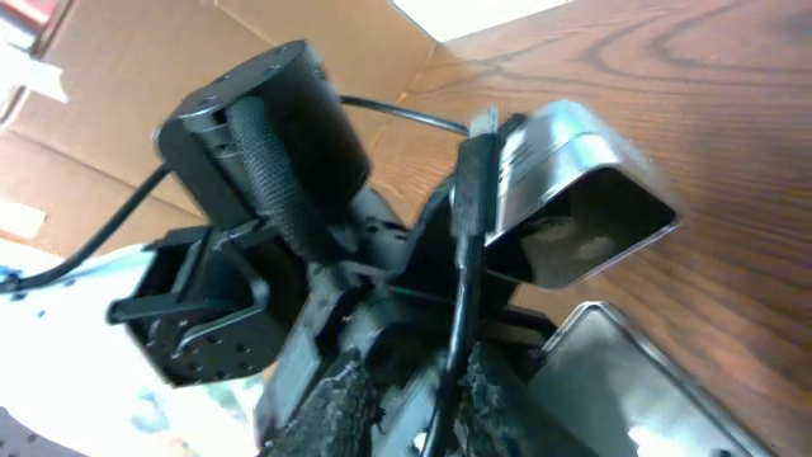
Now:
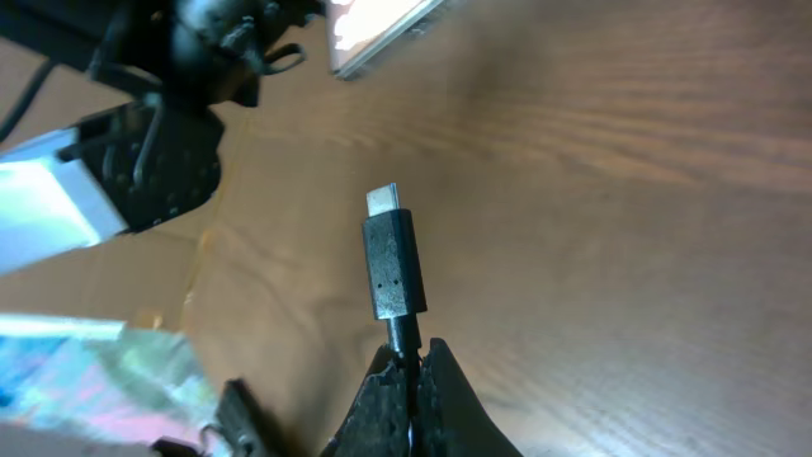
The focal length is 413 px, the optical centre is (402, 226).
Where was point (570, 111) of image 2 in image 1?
[695, 272]
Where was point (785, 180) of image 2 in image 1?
out of view
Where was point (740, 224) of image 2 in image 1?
out of view
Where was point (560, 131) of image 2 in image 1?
[676, 293]
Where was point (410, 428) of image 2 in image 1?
on the gripper
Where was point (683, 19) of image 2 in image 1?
out of view
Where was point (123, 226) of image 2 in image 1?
moved
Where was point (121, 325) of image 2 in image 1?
hidden
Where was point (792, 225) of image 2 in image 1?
out of view
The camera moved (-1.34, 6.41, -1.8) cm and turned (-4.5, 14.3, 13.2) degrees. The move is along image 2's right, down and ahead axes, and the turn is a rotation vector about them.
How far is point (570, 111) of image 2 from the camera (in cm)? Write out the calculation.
Same point in image 1: (695, 272)
Lens distortion: small
Without the rotation = (695, 272) rotated by (4.5, -14.3, -13.2) degrees = (561, 187)
Parallax in y = 187 - 111 = 76 px
Pixels from centre = 187 - 226 = -39 px
Depth = (focal length · move down - pixels from centre · move ahead) / parallax = (413 · 6.41 - (-39) · (-1.8)) / 76 = (2647.33 - 70.2) / 76 = 2577.13 / 76 = 33.9 cm
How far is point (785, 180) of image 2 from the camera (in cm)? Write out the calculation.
Same point in image 1: out of view, so can't triangulate
Depth ≈ 22.4 cm
